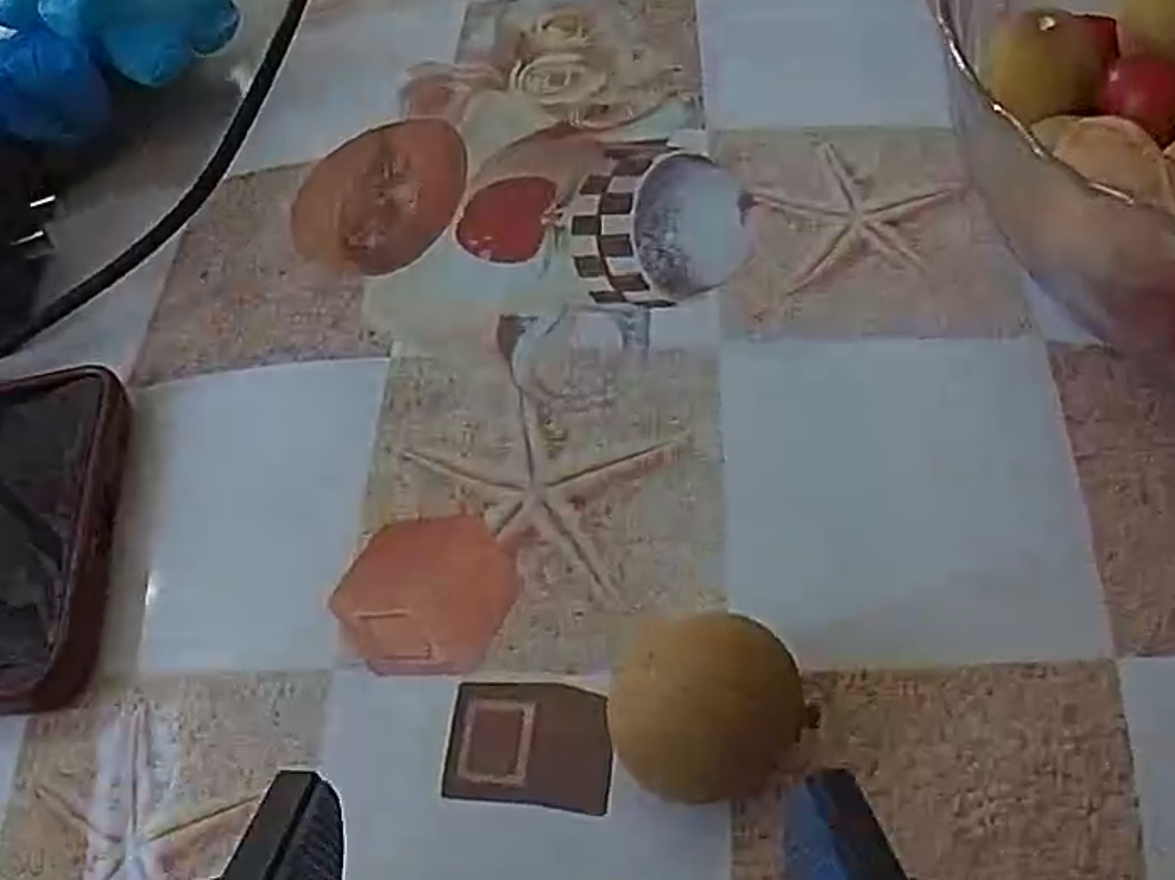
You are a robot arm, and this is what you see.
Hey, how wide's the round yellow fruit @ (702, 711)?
Maybe 2.6 centimetres.
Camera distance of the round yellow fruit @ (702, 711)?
Looks like 13.1 centimetres.
